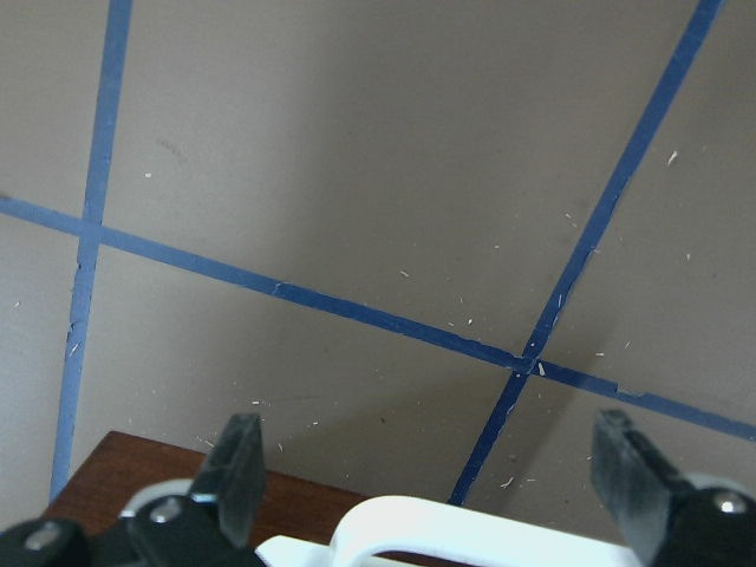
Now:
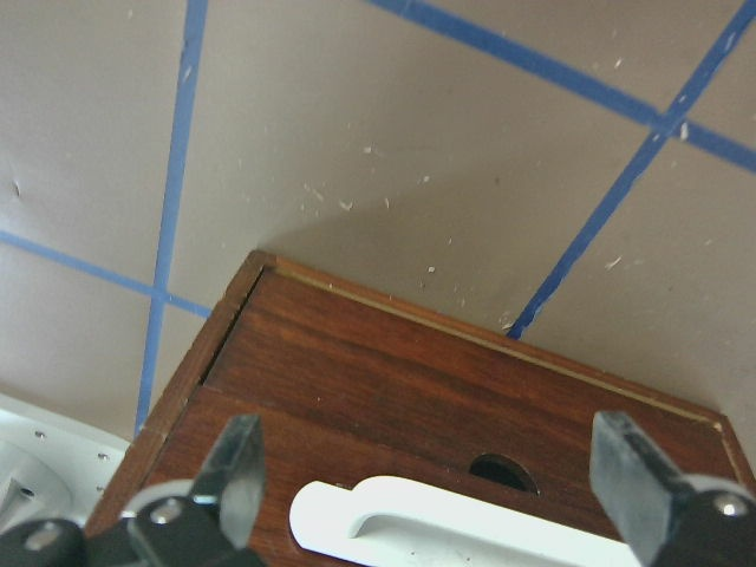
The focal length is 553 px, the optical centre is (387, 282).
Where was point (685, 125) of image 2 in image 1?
[541, 365]
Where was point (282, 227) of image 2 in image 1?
hidden
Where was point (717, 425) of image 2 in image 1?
out of view
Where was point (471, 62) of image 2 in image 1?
[341, 326]
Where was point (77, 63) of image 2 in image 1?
out of view
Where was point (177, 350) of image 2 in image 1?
out of view
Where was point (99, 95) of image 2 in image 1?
out of view
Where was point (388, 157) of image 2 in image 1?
[276, 408]
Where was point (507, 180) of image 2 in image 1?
[391, 419]
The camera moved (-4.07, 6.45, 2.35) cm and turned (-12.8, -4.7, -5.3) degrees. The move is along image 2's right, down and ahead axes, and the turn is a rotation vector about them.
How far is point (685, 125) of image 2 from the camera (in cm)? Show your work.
Same point in image 1: (541, 365)
Lens distortion: small
Without the rotation = (541, 365) rotated by (12.8, 4.7, 5.3) degrees = (586, 258)
Shift in y = 258 - 125 = 133 px
Pixels from centre = 258 - 282 = -24 px
Depth = (focal length * move down - pixels from centre * move ahead) / shift = (553 * 6.45 - (-24) * 2.35) / 133 = (3566.85 - (-56.4)) / 133 = 3623.25 / 133 = 27.2 cm
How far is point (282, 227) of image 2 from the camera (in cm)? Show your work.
Same point in image 1: hidden, so can't triangulate
Depth by eye ~ 34.5 cm
